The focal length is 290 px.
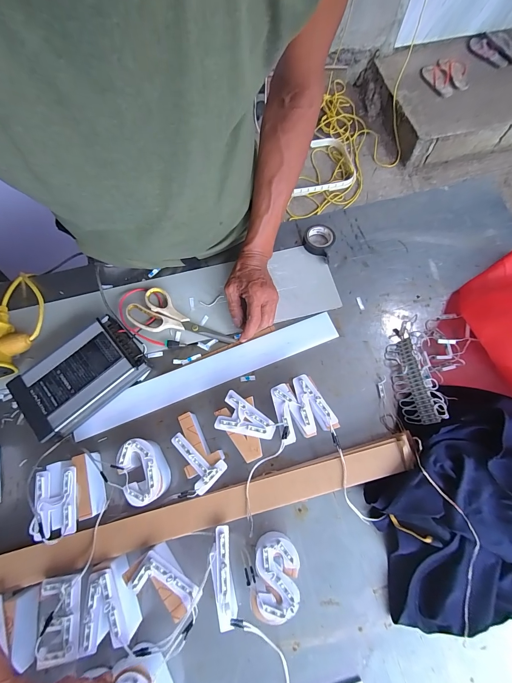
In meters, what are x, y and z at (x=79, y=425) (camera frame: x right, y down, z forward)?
(-0.275, 0.131, 0.454)

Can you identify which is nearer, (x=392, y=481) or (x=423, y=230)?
(x=392, y=481)

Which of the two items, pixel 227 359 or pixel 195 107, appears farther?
pixel 227 359

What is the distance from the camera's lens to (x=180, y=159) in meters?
0.269

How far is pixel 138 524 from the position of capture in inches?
15.46

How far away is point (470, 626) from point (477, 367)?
1.185 ft

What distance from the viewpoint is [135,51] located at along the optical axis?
179 mm

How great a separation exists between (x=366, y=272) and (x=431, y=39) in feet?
6.640

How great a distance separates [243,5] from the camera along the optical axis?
200 mm

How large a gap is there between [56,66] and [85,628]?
53.6 centimetres

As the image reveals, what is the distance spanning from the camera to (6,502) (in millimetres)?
433

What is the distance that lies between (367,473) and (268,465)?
0.468ft

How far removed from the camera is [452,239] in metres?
0.546

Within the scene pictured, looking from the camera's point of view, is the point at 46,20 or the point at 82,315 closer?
the point at 46,20

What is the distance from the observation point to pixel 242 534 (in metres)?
0.425

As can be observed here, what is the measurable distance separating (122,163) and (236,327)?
0.298m

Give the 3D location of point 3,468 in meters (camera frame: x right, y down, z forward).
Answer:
(-0.389, 0.195, 0.447)

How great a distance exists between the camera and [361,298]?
0.520 meters

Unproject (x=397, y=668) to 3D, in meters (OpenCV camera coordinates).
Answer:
(0.179, 0.414, 0.369)

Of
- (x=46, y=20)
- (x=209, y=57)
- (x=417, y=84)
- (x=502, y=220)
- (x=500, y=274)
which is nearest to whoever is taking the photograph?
(x=46, y=20)

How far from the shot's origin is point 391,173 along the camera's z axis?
155.1cm

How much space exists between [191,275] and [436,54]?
2.071 m

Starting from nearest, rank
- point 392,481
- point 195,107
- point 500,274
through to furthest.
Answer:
point 195,107
point 392,481
point 500,274
